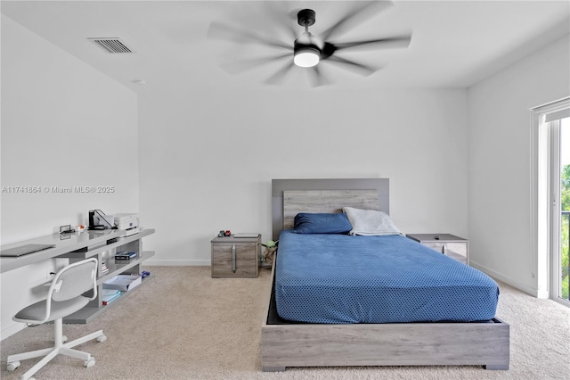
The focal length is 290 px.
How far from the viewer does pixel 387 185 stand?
4.17m

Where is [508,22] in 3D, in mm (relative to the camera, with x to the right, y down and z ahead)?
(1902, -1418, 2461)

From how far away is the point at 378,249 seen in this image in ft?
9.23

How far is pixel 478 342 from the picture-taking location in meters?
1.86

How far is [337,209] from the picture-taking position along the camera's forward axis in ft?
13.5

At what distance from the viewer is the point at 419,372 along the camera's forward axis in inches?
73.5

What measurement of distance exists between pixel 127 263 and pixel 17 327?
40.0 inches

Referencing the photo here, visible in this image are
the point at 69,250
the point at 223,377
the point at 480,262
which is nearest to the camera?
the point at 223,377

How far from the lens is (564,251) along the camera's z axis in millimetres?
3037

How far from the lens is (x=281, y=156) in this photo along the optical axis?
14.1ft

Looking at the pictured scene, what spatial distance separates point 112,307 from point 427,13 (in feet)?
12.8

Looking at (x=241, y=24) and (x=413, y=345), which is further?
(x=241, y=24)

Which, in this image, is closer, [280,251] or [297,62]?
[297,62]

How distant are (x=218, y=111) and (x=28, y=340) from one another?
10.7 feet

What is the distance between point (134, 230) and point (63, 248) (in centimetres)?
109

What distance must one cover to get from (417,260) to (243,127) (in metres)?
2.97

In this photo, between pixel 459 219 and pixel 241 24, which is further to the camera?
pixel 459 219

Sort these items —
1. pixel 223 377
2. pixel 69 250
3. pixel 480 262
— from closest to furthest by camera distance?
pixel 223 377 → pixel 69 250 → pixel 480 262

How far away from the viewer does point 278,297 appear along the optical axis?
194 cm

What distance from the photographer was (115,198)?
3828 millimetres

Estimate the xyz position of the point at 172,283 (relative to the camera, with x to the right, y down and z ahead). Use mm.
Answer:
(-1399, 1156, 3600)

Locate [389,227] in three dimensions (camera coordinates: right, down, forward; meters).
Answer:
(1.31, 0.47, 3.62)

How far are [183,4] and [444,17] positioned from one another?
2094mm
